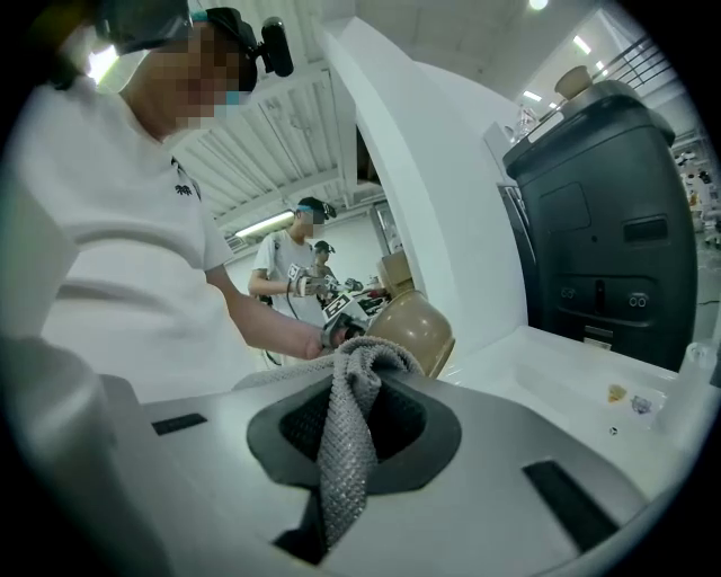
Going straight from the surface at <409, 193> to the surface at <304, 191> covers 255.5 centimetres.
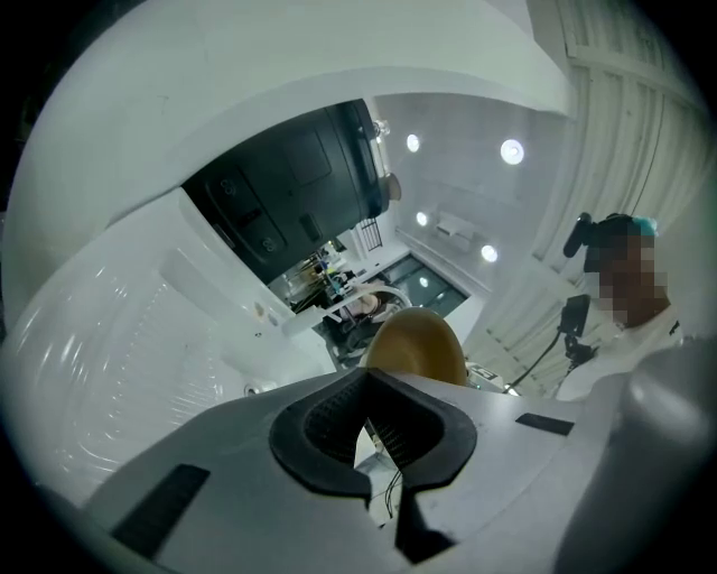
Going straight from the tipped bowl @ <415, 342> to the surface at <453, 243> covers 554.4 centimetres.
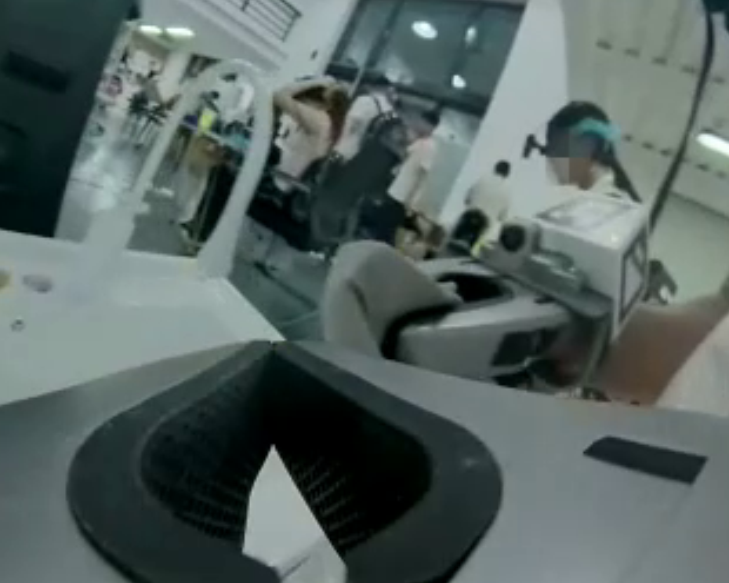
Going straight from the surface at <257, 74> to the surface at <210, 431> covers 29.1 centimetres.
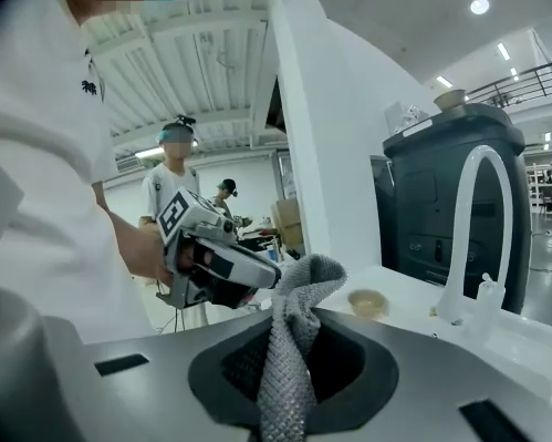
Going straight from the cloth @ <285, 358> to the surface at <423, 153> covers 74.6 centimetres.
